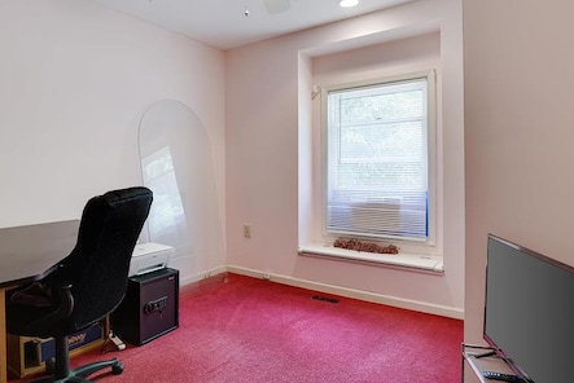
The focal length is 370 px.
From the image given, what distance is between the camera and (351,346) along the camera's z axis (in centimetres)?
252

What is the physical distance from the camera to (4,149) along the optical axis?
2.21m

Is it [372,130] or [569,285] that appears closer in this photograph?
[569,285]

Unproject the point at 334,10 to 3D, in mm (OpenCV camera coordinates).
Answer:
(392, -1531, 3106)

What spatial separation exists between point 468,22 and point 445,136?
1395 mm

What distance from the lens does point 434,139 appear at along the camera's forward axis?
324cm

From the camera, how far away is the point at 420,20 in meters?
2.99

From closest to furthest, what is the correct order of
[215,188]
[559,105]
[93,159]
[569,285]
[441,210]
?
[569,285] → [559,105] → [93,159] → [441,210] → [215,188]

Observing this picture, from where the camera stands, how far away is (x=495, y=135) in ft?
5.38

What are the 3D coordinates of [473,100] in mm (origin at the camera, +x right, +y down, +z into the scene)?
(808, -406, 1703)

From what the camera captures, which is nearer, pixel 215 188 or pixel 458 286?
pixel 458 286

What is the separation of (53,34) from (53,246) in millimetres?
1645

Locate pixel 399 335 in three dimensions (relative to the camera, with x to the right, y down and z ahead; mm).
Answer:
(756, 985, 2705)

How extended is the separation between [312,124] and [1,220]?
9.07ft

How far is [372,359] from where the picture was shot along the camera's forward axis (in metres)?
2.36

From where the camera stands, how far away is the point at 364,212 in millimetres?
3587

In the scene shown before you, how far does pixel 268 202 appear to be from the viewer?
150 inches

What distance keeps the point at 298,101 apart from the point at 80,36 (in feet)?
6.46

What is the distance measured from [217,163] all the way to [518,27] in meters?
2.97

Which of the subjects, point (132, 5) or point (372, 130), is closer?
point (132, 5)

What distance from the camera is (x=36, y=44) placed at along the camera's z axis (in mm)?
2345

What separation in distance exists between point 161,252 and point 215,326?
0.67 meters

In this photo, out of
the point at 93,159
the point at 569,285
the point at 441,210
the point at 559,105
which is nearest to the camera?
the point at 569,285
